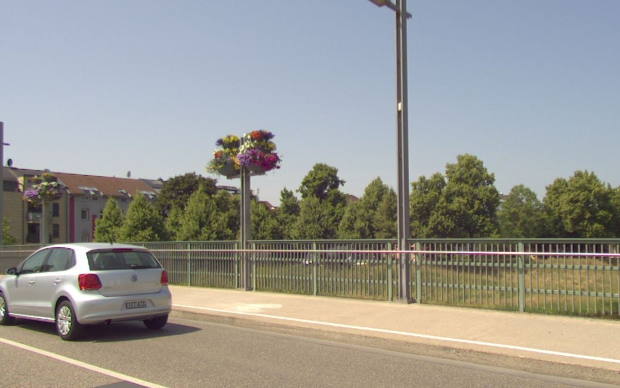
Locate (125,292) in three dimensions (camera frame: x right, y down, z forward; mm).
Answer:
(-2585, 1336, 7670)

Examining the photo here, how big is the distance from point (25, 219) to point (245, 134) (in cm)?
6486

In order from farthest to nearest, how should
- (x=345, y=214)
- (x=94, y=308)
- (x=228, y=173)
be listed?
(x=345, y=214)
(x=228, y=173)
(x=94, y=308)

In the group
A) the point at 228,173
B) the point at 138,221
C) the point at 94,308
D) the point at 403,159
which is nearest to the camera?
the point at 94,308

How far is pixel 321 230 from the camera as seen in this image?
67.4 m

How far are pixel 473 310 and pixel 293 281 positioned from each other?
15.5ft

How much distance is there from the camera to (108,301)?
24.8 ft

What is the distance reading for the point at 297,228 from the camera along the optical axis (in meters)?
67.2

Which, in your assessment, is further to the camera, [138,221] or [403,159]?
[138,221]

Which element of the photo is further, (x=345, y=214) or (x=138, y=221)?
(x=345, y=214)

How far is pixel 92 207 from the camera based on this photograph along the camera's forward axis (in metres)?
76.1

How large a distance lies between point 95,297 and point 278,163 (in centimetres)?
720

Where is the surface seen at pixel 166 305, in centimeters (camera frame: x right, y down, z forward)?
(-210, 159, 800)

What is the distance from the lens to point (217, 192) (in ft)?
236

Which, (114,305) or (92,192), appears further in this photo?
(92,192)

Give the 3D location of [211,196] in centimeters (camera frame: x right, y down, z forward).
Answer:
(-1354, 35, 7597)

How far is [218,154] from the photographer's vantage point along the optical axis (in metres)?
15.0

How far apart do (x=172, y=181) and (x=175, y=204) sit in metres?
4.97

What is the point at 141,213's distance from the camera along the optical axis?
186 ft

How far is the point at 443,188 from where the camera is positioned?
78155 mm

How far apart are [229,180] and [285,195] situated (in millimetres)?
62231

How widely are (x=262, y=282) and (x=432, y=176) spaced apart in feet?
220

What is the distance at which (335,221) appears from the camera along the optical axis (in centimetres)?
7812
